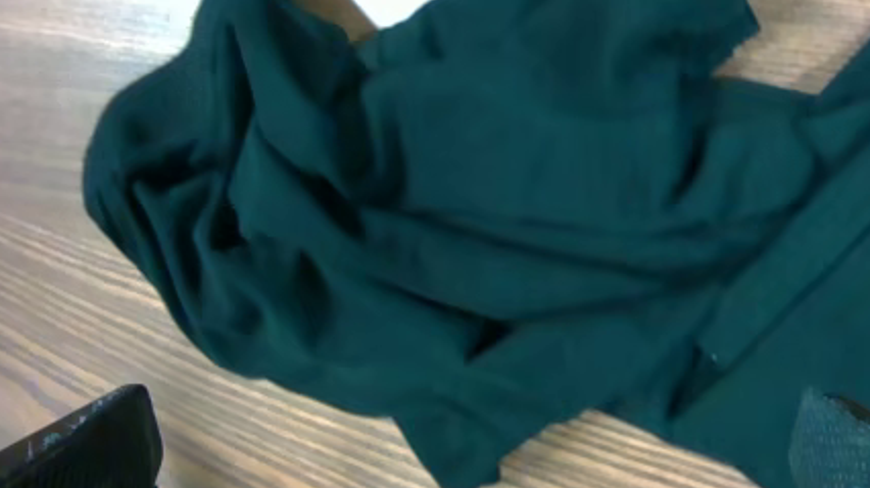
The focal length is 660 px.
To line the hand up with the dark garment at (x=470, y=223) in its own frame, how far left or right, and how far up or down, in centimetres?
It's 1.0 cm to the left and 7.0 cm down.
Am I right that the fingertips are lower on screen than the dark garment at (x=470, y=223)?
Yes.
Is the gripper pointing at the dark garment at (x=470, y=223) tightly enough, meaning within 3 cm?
No
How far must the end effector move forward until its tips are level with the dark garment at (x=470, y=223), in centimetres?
The dark garment at (x=470, y=223) is 18.8 cm ahead.
